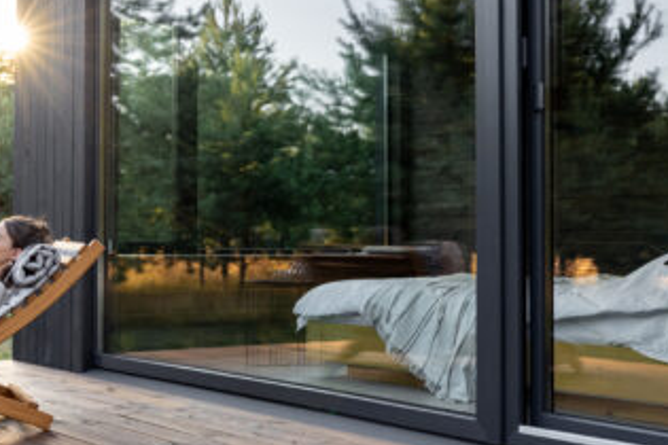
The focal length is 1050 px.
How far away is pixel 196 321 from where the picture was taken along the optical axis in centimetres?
459

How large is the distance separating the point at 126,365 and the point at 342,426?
158 centimetres

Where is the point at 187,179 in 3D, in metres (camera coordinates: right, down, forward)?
(-0.65, -0.19, 4.58)

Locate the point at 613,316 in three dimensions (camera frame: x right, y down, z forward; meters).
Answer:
(0.78, 0.27, 3.17)

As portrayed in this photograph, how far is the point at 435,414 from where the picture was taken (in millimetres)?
3608

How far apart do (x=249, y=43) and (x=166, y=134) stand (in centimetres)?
68

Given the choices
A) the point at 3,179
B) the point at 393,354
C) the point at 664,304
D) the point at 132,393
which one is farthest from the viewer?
the point at 3,179

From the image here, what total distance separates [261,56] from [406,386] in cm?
144

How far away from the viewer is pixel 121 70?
503 centimetres

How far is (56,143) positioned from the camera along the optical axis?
5319 millimetres

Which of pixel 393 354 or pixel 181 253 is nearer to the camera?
pixel 393 354

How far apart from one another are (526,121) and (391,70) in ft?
1.92

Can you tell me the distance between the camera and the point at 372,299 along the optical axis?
3773 mm

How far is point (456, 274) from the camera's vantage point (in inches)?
139

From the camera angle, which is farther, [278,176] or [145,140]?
[145,140]

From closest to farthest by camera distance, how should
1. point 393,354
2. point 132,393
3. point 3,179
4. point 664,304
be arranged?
point 664,304 < point 393,354 < point 132,393 < point 3,179

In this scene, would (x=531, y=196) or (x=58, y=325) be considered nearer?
(x=531, y=196)

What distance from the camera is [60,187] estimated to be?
207 inches

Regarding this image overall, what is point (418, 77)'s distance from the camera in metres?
3.62

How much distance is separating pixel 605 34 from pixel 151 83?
2.32 meters

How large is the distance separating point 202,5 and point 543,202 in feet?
6.52

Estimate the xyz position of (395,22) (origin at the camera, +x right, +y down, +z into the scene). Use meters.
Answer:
(0.20, -0.69, 3.70)

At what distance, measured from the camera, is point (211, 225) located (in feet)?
14.5
